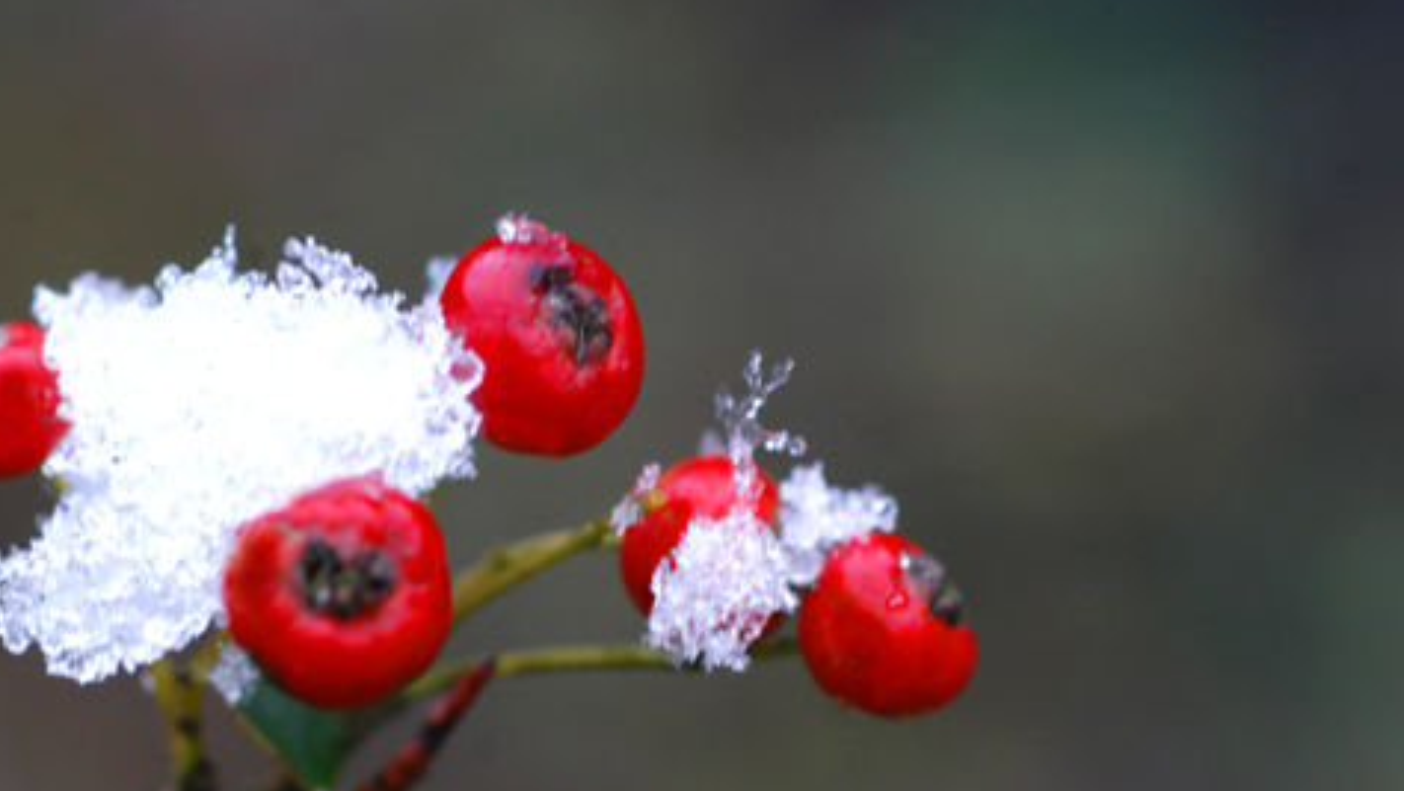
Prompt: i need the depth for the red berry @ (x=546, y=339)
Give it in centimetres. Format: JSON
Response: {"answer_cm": 5.7}

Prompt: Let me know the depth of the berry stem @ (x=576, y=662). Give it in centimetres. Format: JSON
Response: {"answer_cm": 6.5}

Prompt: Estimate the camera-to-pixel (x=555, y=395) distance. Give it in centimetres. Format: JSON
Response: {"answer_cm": 5.7}

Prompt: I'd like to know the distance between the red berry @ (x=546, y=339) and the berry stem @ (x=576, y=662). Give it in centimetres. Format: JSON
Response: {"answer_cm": 1.3}

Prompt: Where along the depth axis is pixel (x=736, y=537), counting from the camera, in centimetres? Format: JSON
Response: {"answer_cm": 5.8}

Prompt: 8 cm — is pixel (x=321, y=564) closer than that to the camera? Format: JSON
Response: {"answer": true}

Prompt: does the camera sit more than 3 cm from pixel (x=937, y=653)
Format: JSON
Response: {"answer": true}

